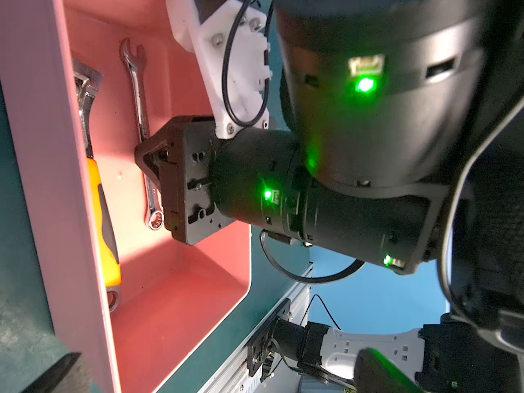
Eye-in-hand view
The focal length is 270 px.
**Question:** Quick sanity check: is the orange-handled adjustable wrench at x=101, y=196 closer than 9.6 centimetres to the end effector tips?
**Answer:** no

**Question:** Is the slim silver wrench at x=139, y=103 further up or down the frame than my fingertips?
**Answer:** In the frame, the slim silver wrench at x=139, y=103 appears further up.

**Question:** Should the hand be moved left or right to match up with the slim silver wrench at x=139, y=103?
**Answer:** Pretty sure it's left.

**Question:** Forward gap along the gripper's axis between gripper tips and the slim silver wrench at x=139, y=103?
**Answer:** Still 169 millimetres.

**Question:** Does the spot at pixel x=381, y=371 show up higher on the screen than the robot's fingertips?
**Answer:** No.

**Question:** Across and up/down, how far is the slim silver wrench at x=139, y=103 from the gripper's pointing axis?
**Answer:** It's 71 millimetres left and 44 millimetres up.

